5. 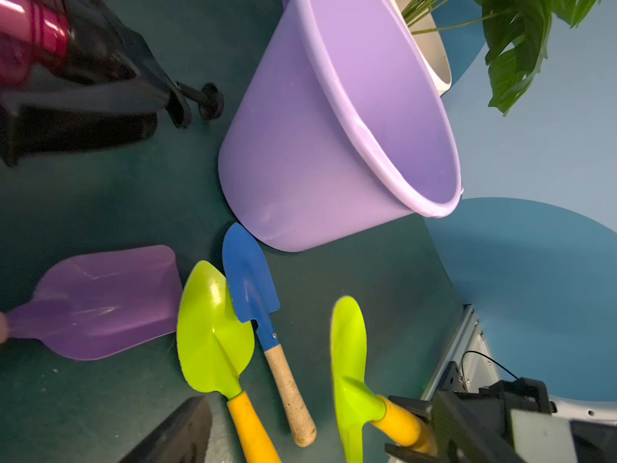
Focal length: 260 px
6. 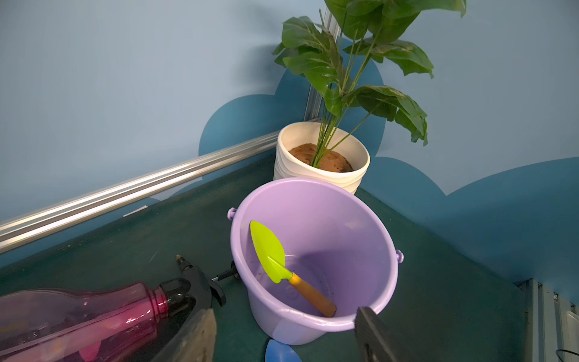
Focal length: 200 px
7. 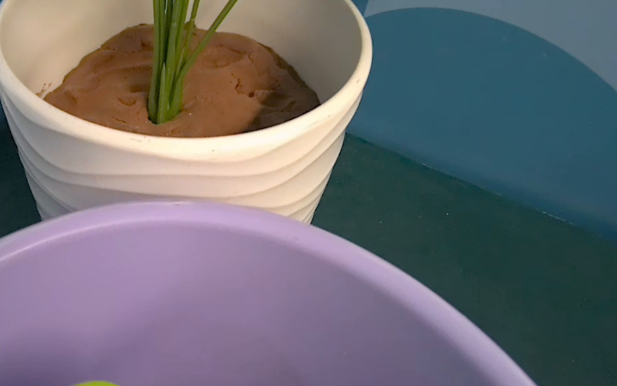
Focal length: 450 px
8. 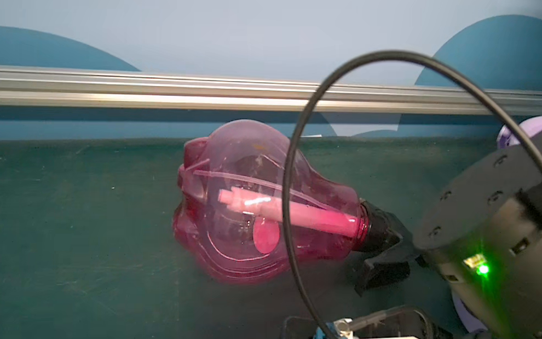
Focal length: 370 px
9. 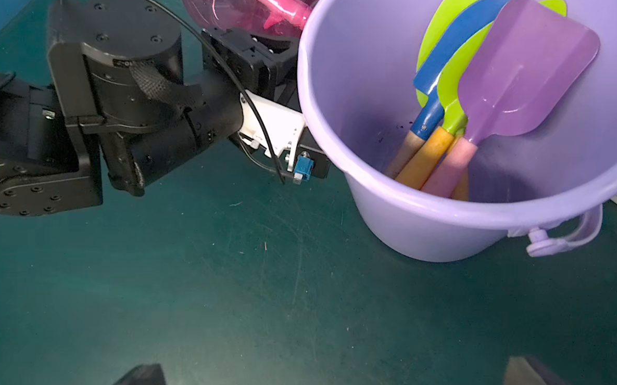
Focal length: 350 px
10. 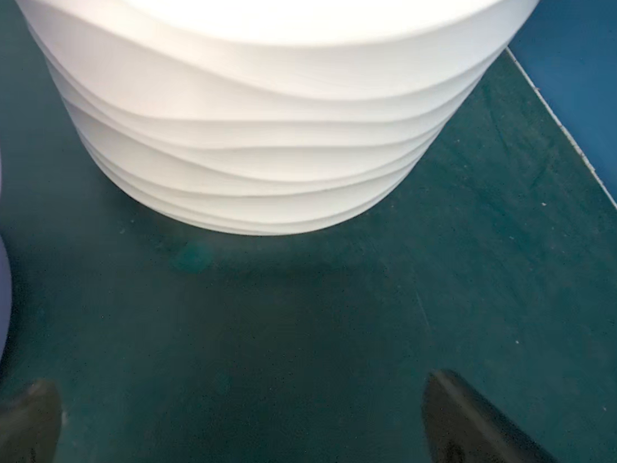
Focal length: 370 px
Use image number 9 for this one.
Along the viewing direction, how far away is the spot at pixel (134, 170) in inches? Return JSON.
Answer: {"result_in": 10.0}
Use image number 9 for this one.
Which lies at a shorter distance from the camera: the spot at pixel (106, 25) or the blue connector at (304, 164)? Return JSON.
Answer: {"result": "spot at pixel (106, 25)"}
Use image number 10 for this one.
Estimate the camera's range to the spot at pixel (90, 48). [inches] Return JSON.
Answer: {"result_in": 3.7}
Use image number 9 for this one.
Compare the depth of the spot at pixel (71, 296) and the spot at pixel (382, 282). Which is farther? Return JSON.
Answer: {"result": "spot at pixel (71, 296)"}
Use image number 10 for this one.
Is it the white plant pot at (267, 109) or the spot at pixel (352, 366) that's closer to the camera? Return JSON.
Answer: {"result": "white plant pot at (267, 109)"}
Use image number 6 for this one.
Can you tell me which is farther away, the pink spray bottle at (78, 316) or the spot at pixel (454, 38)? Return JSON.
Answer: {"result": "spot at pixel (454, 38)"}
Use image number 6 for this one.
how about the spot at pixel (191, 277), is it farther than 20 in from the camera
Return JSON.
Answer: {"result": false}
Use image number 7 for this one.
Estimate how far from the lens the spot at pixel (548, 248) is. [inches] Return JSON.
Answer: {"result_in": 17.3}
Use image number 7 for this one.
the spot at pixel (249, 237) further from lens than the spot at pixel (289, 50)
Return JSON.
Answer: {"result": false}
